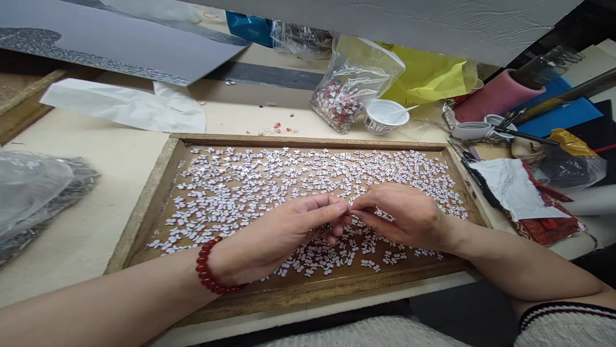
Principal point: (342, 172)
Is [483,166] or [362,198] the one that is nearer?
[362,198]

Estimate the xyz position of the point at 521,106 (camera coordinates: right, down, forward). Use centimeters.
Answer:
(40.7, -19.9, 34.7)

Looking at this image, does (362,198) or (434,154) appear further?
(434,154)

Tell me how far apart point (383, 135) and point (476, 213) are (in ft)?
0.843

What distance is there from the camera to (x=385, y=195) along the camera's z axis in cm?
13.6

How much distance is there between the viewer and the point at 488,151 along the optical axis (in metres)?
0.356

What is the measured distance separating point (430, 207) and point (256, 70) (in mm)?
487

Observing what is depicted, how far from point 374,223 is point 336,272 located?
0.372 ft

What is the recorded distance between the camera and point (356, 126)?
1.052 feet

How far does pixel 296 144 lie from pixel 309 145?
21 millimetres

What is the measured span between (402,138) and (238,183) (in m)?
0.324

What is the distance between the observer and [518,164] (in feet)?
1.065

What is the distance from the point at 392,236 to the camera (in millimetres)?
151

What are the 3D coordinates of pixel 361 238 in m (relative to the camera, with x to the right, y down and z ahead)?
(0.025, 0.123, 0.215)

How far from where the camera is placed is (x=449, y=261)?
0.217 meters

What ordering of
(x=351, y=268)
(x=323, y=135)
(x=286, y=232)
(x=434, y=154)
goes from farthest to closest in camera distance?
(x=434, y=154), (x=323, y=135), (x=351, y=268), (x=286, y=232)

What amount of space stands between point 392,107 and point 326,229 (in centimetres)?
31.3

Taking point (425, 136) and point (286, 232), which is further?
point (425, 136)

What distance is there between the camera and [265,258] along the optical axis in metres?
0.116

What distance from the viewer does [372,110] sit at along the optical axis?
31.4cm

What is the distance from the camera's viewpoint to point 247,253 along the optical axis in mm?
109

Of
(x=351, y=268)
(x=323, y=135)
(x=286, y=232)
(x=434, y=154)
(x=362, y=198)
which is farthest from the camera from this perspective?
(x=434, y=154)

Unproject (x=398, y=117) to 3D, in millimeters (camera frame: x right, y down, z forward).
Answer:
(112, -149, 311)
